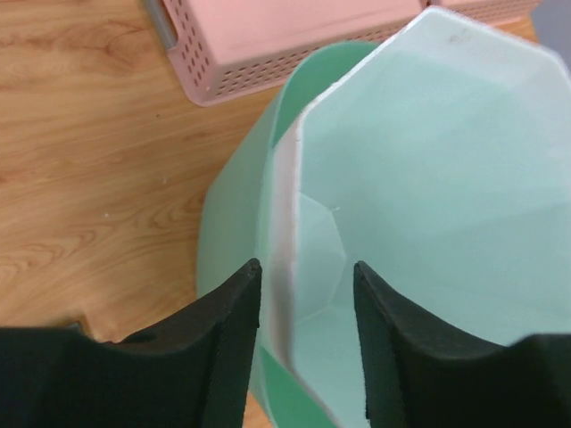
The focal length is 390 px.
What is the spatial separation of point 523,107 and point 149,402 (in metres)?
0.246

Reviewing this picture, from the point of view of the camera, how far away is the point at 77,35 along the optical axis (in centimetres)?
38.4

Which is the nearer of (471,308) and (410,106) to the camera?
(410,106)

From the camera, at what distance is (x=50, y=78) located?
0.372 m

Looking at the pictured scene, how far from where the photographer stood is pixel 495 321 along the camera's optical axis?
0.864 ft

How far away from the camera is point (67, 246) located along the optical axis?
362 mm

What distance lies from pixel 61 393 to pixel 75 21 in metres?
0.443

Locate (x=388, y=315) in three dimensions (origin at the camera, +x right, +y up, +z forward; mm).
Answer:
(24, -24, 89)

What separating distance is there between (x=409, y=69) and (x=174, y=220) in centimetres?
27.6

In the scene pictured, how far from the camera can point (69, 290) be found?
0.359 m

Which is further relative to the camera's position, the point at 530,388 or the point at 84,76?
the point at 84,76

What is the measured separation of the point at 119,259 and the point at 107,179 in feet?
0.257

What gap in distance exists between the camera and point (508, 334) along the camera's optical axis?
254mm

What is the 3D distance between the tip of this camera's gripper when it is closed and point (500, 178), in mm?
178

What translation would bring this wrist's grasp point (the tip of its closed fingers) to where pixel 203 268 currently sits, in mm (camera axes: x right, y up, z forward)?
(-83, -31, 212)

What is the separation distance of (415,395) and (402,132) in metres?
0.233

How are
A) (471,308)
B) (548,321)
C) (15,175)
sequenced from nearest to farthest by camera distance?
(548,321)
(471,308)
(15,175)

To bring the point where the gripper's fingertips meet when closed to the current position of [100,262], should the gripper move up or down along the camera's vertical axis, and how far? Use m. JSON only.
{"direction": "down", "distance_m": 0.026}

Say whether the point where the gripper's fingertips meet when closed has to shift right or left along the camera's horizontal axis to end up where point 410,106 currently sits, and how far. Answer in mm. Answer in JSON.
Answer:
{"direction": "right", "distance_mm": 72}

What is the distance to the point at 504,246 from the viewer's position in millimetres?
263

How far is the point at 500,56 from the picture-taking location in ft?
0.645

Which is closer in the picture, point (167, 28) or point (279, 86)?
point (167, 28)

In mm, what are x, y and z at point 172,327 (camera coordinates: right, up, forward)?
(-24, -24, 82)

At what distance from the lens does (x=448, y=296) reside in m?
0.296

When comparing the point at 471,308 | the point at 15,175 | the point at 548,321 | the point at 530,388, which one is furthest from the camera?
the point at 15,175

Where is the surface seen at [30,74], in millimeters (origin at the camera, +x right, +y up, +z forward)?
(-234, 129, 366)

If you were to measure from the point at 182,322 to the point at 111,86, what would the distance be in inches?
14.61
